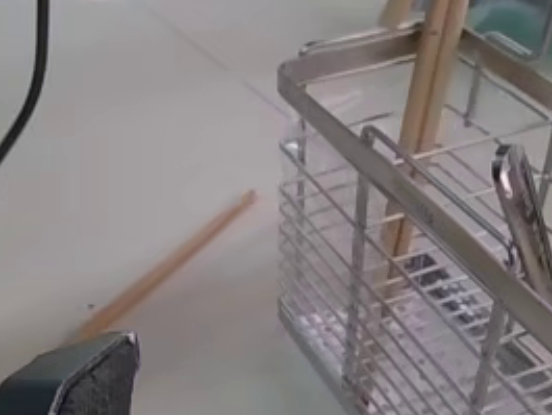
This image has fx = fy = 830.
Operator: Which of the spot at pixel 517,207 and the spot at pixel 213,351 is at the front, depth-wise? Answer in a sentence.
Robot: The spot at pixel 517,207 is the nearer one.
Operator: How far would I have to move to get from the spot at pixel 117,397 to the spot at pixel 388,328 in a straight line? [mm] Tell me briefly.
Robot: Around 242 mm.
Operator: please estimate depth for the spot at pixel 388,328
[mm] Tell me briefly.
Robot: Somewhere near 325 mm.
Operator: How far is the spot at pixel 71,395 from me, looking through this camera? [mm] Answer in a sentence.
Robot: It's roughly 76 mm from the lens.
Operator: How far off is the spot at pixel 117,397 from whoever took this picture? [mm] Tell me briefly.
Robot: Maybe 92 mm.
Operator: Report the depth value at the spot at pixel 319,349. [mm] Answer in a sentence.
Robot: Its depth is about 381 mm.
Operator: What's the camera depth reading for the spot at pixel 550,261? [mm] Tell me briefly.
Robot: 227 mm.
